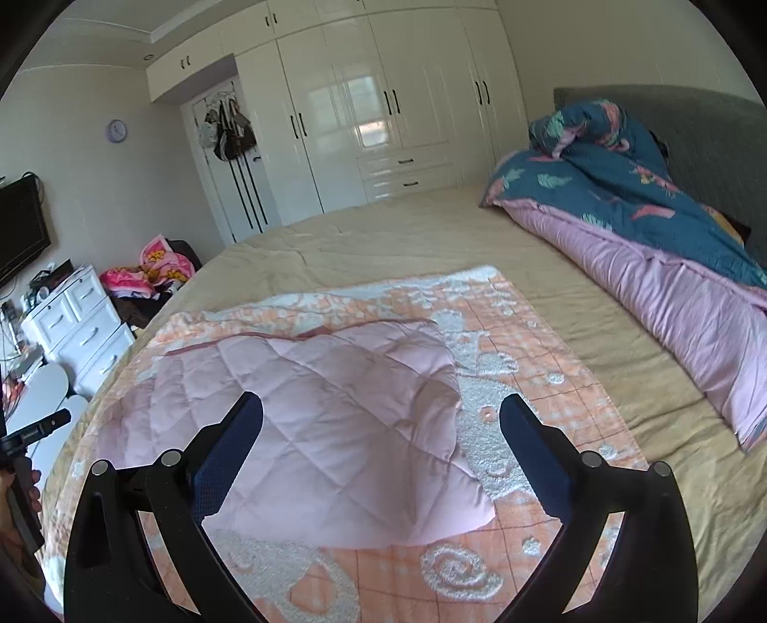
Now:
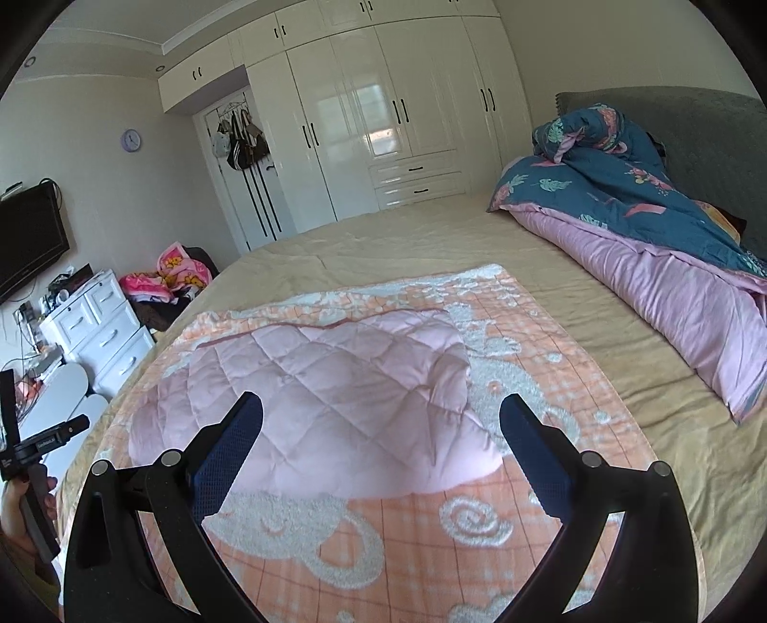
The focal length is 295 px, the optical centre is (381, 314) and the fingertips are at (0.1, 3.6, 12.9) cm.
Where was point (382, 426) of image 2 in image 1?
[353, 473]
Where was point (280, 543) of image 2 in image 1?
[248, 581]
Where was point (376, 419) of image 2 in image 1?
[347, 464]
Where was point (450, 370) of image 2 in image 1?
[436, 406]
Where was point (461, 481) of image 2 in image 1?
[446, 536]
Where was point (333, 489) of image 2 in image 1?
[300, 537]
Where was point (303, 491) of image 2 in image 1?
[267, 536]
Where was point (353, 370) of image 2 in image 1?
[321, 399]
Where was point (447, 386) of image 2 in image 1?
[432, 427]
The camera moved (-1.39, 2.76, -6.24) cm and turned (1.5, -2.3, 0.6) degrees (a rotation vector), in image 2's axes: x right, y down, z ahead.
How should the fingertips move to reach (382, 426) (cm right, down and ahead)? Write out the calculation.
Same point in image 1: (353, 473)
Lens distortion: too large to triangulate
Depth ≈ 28.4 cm
Right of the camera ≈ 0.0 cm
Down from the camera ≈ 11.3 cm
From the fingertips = (right, down, depth) - fingertips = (0.0, 11.3, 28.4) - (0.1, 3.6, 12.9) = (-0.1, 7.7, 15.5) cm
Is that point where the fingertips would close? no
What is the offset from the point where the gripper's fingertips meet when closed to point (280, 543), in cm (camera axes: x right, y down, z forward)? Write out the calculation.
Same point in image 1: (248, 581)
Lens distortion: too large to triangulate
Depth ≈ 23.3 cm
Right of the camera ≈ -11.0 cm
Down from the camera ≈ 24.7 cm
From the fingertips = (right, down, depth) - fingertips = (-11.0, 24.7, 23.3) - (0.1, 3.6, 12.9) = (-11.1, 21.1, 10.4) cm
Is that point where the fingertips would close? no
